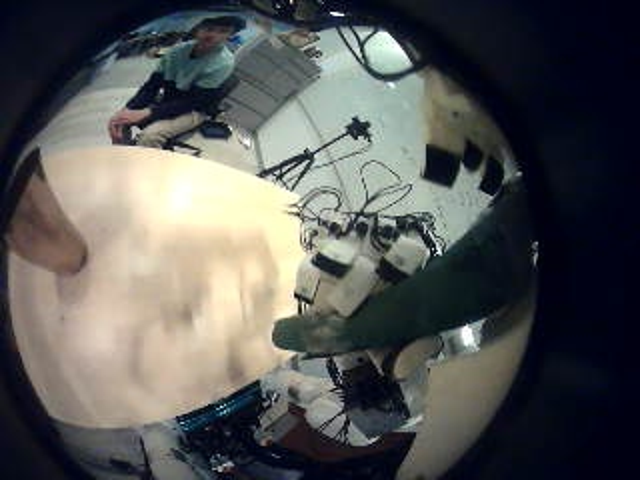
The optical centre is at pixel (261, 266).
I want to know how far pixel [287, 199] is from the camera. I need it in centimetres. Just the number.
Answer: 72.3
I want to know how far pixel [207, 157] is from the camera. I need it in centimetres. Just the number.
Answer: 123.1
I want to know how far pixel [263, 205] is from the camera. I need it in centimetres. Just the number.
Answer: 58.8
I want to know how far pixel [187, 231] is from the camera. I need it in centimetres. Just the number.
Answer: 36.7
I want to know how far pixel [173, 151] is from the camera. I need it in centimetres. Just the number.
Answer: 85.2
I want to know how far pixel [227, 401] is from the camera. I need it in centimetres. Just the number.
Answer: 38.6
